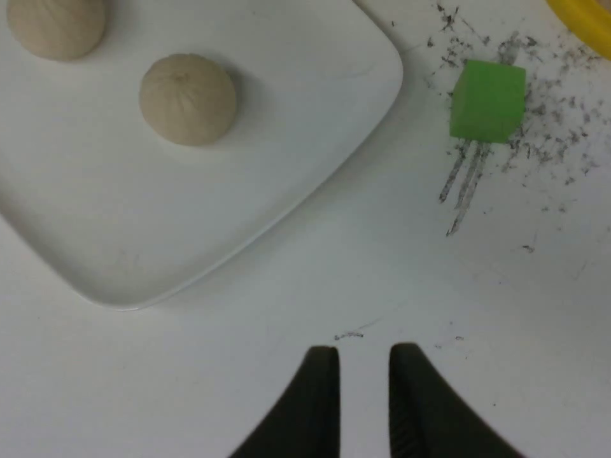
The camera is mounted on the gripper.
[request] The plate near (110, 222) vs the spot at pixel (474, 31), which is nearer the lens?
[reply] plate near (110, 222)
[request] From the camera, how far is the spot at pixel (569, 390)? (in centimetres) Just the number.
[reply] 31.5
[request] Tell me the distance from the viewpoint to the spot at pixel (21, 215). (in centimetres) Just the number.
[reply] 33.2
[request] Estimate depth: the spot at pixel (403, 333). (in centimetres) Just the number.
[reply] 32.2
[request] what is distance of the spot at pixel (135, 178) to the camera
(in centimetres) Just the number.
[reply] 34.1
[request] I'd like to know the distance between the spot at pixel (403, 333) and the spot at pixel (135, 178). (in centimetres) Just the number.
[reply] 17.8
